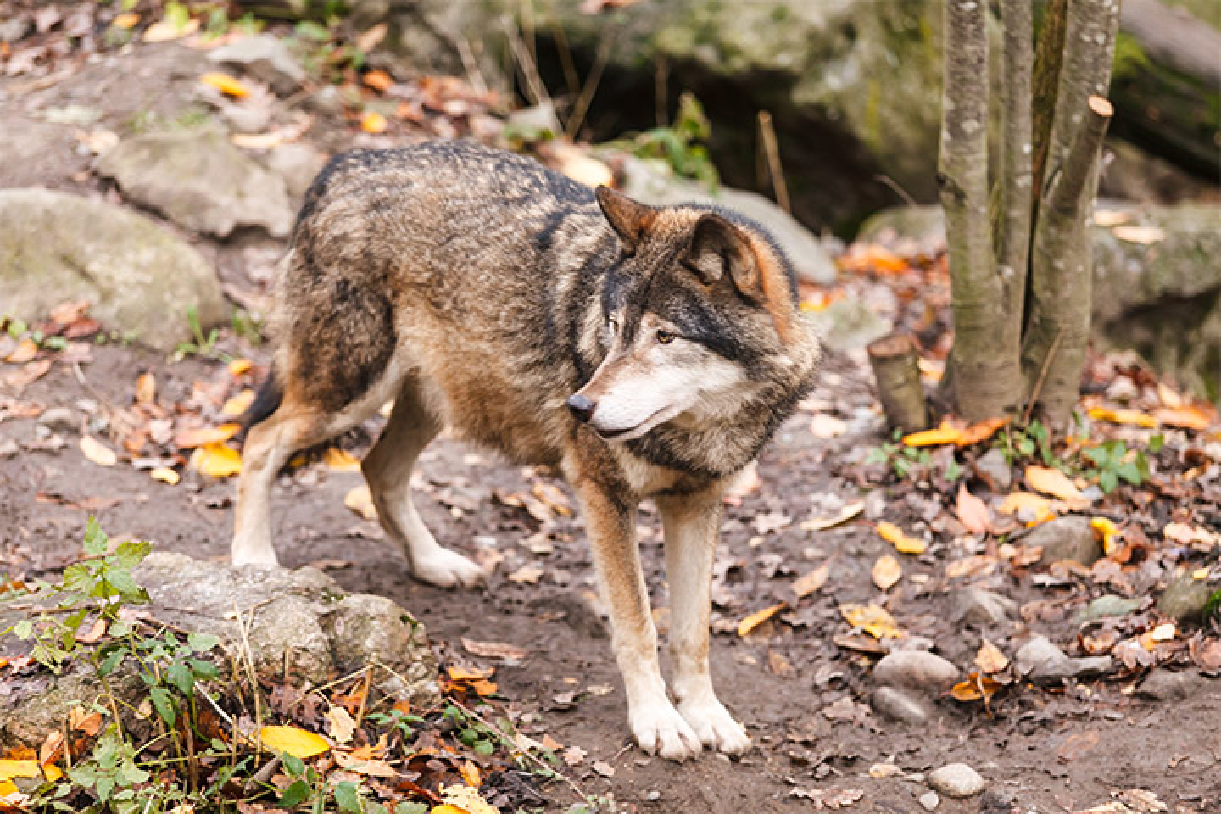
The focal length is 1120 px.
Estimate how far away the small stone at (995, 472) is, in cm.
592.6
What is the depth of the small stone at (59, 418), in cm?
606.2
